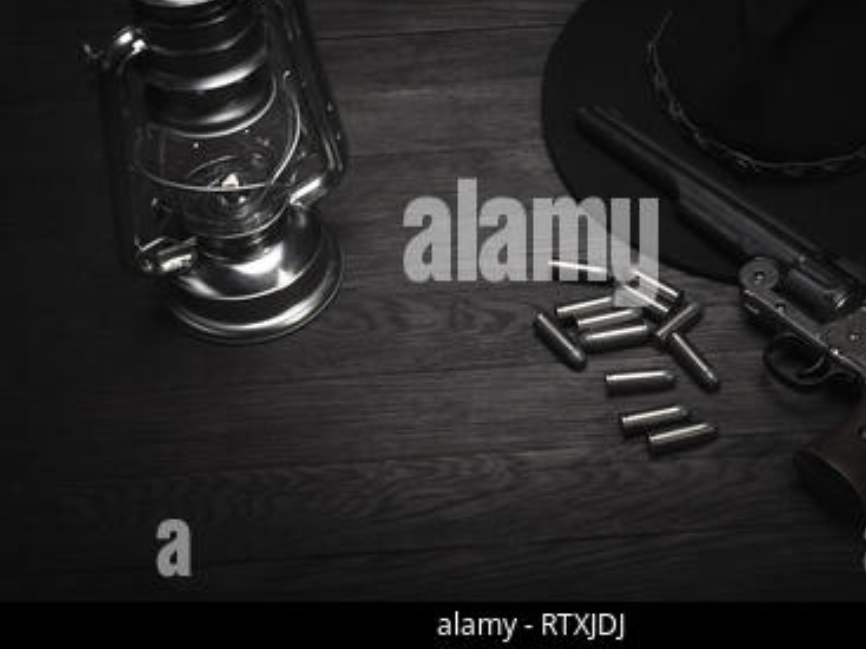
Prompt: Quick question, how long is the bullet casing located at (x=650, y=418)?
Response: Tip to tip, the bullet casing located at (x=650, y=418) measures about 4.2 centimetres.

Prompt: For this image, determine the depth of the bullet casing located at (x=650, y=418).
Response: The camera is separated from the bullet casing located at (x=650, y=418) by 107.7 centimetres.

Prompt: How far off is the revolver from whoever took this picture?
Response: The revolver lies at roughly 108.2 centimetres from the camera.

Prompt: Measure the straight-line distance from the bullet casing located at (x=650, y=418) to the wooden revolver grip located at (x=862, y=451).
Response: The 3D distance between the bullet casing located at (x=650, y=418) and the wooden revolver grip located at (x=862, y=451) comes to 13.4 centimetres.

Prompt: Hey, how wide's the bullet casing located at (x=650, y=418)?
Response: The real-world width of the bullet casing located at (x=650, y=418) is close to 1.3 centimetres.

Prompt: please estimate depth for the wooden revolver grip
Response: The wooden revolver grip appears at a camera distance of 100.9 centimetres.

